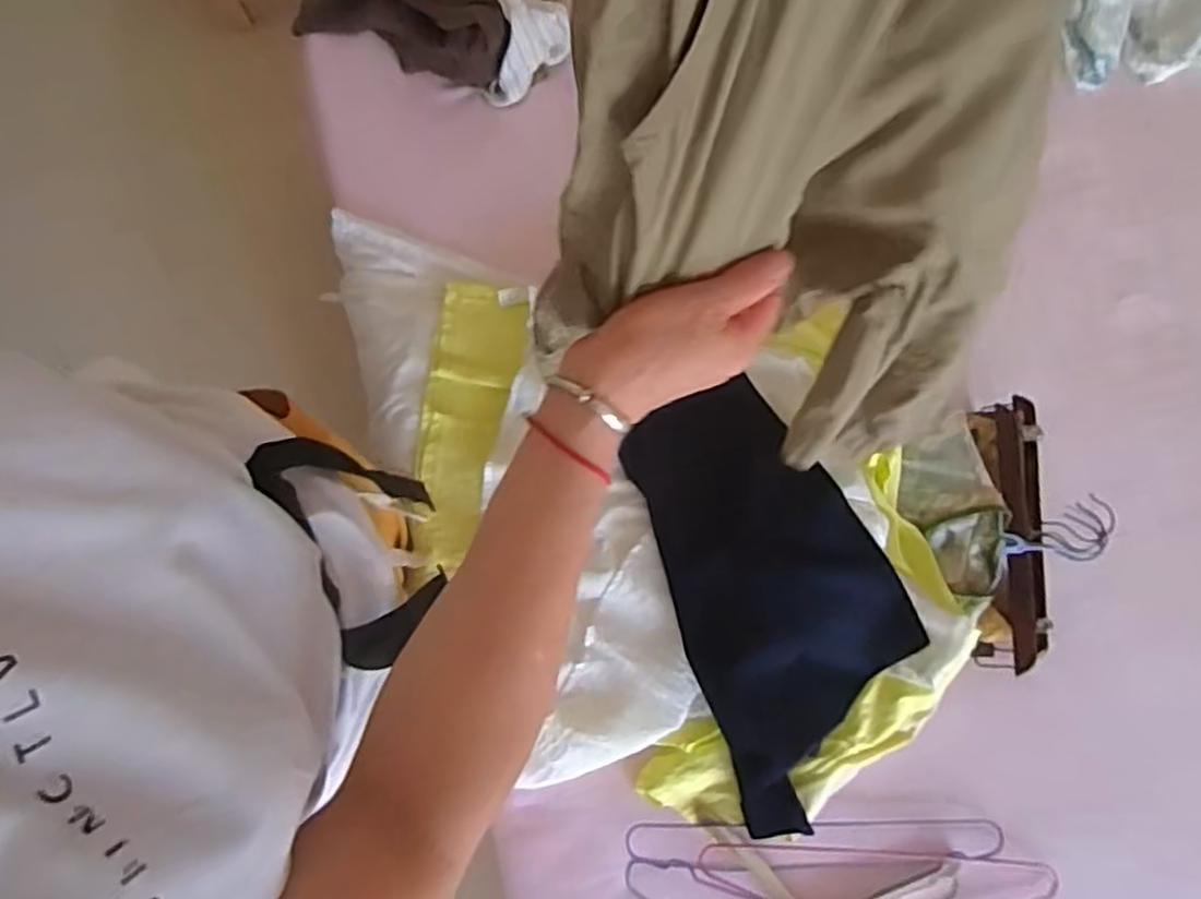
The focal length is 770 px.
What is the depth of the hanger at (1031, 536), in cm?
92.1
